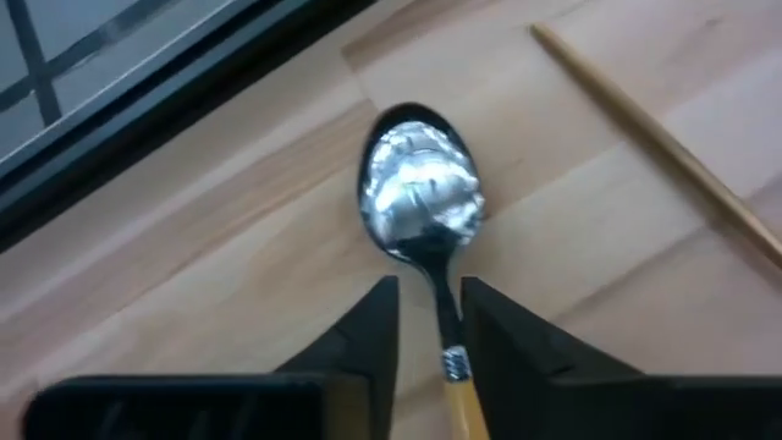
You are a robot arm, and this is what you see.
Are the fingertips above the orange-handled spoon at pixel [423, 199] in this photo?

No.

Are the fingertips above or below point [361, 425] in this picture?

Above.

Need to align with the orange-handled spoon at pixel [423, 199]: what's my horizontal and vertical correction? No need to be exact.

Left by 0 cm / up by 2 cm.

